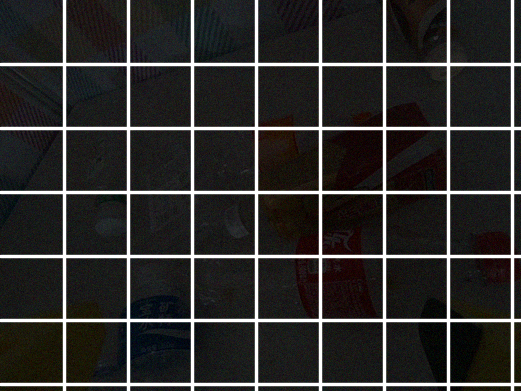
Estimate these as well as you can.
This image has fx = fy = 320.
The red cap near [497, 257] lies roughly 16 centimetres from the fingertips.
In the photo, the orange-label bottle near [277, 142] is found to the right of the gripper.
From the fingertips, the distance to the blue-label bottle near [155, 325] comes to 20 centimetres.
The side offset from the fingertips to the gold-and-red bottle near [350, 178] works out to 7 centimetres to the right.
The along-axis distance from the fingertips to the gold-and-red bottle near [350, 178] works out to 15 centimetres.
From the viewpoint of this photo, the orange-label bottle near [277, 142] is 30 centimetres away.
